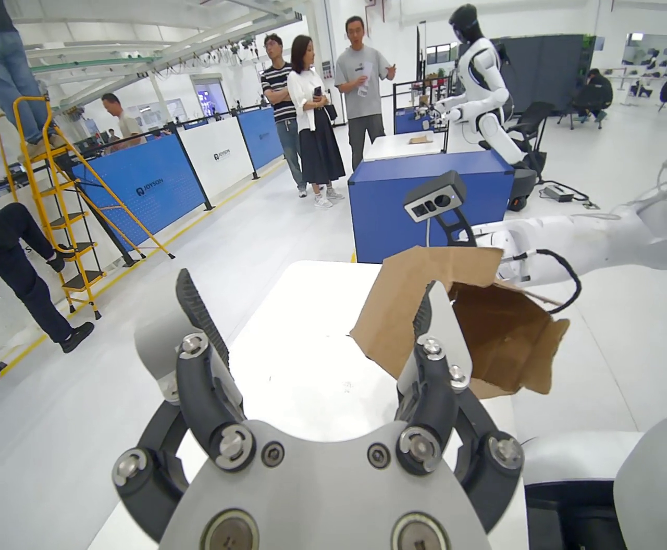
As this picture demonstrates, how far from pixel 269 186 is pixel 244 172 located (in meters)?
0.575

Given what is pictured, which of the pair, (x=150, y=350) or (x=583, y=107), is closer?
(x=150, y=350)

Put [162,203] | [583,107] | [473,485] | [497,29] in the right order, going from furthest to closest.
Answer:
[497,29]
[583,107]
[162,203]
[473,485]

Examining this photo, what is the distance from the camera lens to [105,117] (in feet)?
12.995

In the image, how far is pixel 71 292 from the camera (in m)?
2.146

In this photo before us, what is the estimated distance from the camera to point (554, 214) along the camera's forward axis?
2051mm

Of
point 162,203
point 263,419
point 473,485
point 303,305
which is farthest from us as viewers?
point 162,203

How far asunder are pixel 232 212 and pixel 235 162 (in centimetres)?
118.9

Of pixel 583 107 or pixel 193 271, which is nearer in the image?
pixel 193 271

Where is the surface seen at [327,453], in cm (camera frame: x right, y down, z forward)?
(0.1, 4.1, 5.8)

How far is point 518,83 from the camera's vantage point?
4038 mm

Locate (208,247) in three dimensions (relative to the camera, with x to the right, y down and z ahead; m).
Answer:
(-1.227, -0.360, 2.638)

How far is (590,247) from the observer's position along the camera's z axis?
33.1 cm

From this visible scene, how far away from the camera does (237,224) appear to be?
2.978 metres

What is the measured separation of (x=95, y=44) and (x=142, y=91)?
0.944m

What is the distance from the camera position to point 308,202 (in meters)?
3.127

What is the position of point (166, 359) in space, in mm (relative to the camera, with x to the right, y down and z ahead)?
(-49, 24, 76)

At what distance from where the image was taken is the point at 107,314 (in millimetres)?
1983

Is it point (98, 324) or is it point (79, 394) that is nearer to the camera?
point (79, 394)

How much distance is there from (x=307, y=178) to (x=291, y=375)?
2.663 meters

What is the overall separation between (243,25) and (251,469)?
7021 millimetres

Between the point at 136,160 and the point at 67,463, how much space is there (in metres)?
2.794

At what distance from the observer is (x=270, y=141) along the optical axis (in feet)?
15.424
